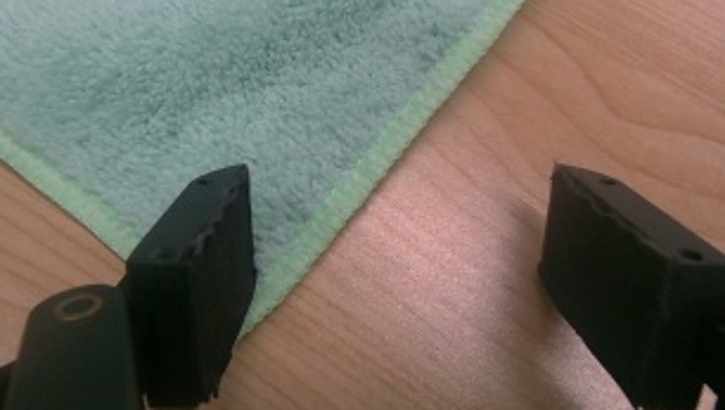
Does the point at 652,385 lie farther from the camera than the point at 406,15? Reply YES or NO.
NO.
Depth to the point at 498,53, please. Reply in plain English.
Approximately 12.5 centimeters.
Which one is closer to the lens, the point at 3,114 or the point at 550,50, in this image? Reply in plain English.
I'd say the point at 3,114.
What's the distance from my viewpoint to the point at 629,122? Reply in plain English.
Looks like 12.0 centimeters.
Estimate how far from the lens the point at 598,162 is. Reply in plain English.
That's 11.7 centimeters.
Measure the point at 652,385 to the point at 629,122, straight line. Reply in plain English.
About 7.1 centimeters apart.
